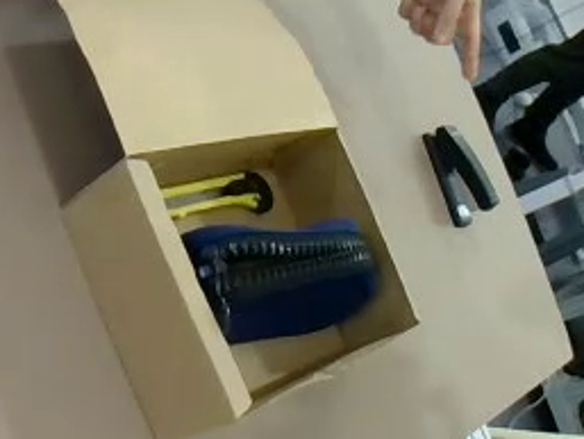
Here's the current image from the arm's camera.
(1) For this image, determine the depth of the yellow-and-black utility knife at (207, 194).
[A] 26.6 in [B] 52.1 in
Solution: A
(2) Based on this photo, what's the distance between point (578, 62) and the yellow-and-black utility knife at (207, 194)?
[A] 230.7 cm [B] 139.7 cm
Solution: A
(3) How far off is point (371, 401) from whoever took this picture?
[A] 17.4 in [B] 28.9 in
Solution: B
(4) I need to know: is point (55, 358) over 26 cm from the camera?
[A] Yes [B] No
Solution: A
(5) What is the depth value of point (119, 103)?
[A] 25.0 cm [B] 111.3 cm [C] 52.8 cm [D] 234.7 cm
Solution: C
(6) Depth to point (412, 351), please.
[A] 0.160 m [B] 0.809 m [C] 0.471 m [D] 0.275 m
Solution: B
